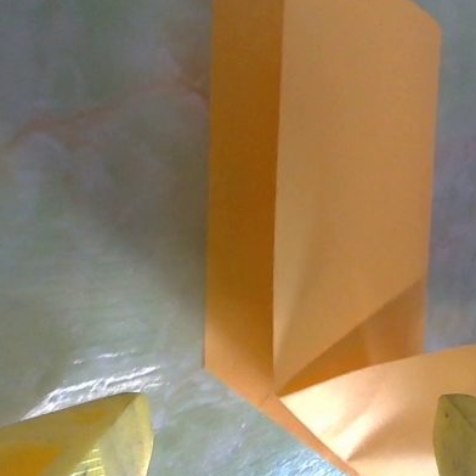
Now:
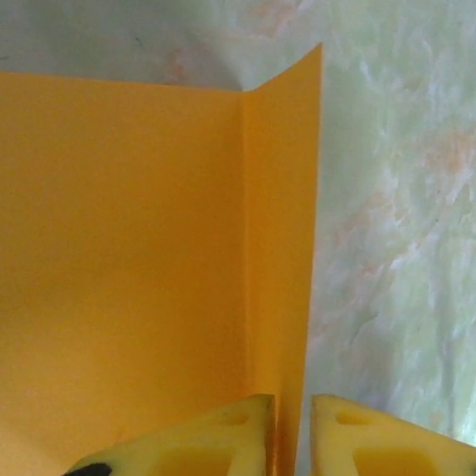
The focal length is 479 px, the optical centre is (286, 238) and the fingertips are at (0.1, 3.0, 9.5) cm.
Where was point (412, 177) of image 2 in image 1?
out of view
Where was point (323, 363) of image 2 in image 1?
[446, 277]
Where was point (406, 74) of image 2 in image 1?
out of view
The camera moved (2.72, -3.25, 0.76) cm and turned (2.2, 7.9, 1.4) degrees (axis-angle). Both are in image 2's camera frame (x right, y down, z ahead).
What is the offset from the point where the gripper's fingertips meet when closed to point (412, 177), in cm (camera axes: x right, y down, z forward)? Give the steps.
Same point in image 1: out of view, so can't triangulate
Estimated depth ≈ 27.0 cm
Right of the camera = (x − centre x) × depth / focal length = (412 − 286) × 27.0 / 479 = 7.1 cm
Down from the camera = (y − centre y) × depth / focal length = (177 − 238) × 27.0 / 479 = -3.4 cm
Offset = (right, down, depth) − fingertips = (7.1, -3.4, 27.0) − (0.1, 3.0, 9.5) = (7.0, -6.4, 17.5) cm
Between the fingers? no
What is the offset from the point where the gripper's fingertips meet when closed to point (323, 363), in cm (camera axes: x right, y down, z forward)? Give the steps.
Same point in image 1: (446, 277)
Lens distortion: small
With the camera's turn undone = (446, 277) rotated by (-2.2, -7.9, -1.4) degrees = (377, 291)
Disparity in y = 291 − 363 = -72 px
Pixels from centre = 291 − 238 = 53 px
Depth = (focal length × move down − pixels from centre × move ahead) / disparity = (479 × (-3.25) − 53 × 0.76) / (-72) = (-1556.75 − 40.28) / (-72) = -1597.03 / (-72) = 22.2 cm
Right of the camera = (x − centre x) × depth / focal length = (323 − 286) × 22.2 / 479 = 1.7 cm
Down from the camera = (y − centre y) × depth / focal length = (363 − 238) × 22.2 / 479 = 5.8 cm
Offset = (right, down, depth) − fingertips = (1.7, 5.8, 22.2) − (0.1, 3.0, 9.5) = (1.6, 2.8, 12.7) cm
Between the fingers? no
